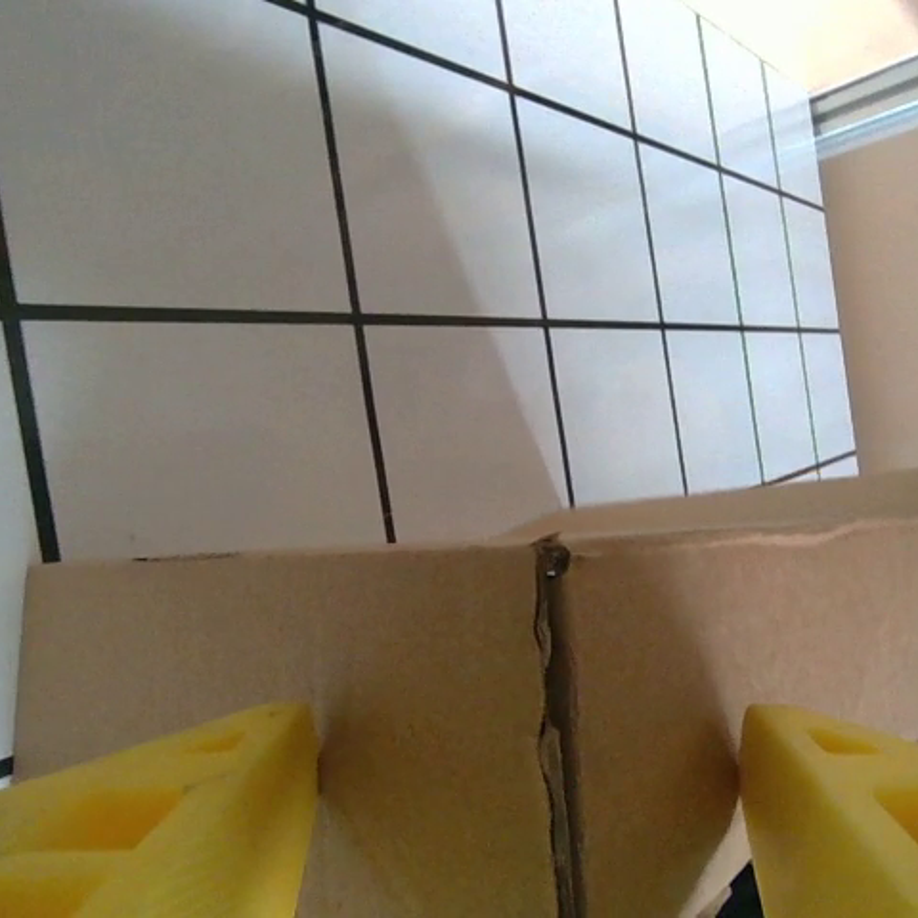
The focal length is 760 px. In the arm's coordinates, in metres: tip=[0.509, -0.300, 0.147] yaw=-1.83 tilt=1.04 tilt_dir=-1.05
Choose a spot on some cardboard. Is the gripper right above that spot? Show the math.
Cardboard: at (530, 697)
Where the gripper would land: (524, 738)
Error right in the image ~ -0.016 m
Error up in the image ~ 0.007 m
Image right, in the arm's axes = (cos(yaw), sin(yaw)) = (cos(-1.83), sin(-1.83)) = (-0.256, -0.967)
Image up, in the arm's axes = (-sin(yaw), cos(yaw)) = (0.967, -0.256)
Move = error right * image right + error up * image up = -0.016 * (-0.256, -0.967) + 0.007 * (0.967, -0.256) = (0.011, 0.014) m
Target = tip + move = (0.509, -0.300) + (0.011, 0.014) = (0.520, -0.286) m
Distance to move = sqrt(0.011**2 + 0.014**2) = 0.018 m
Lined up (within 0.02 m)? 0.018 < 0.02, so yes
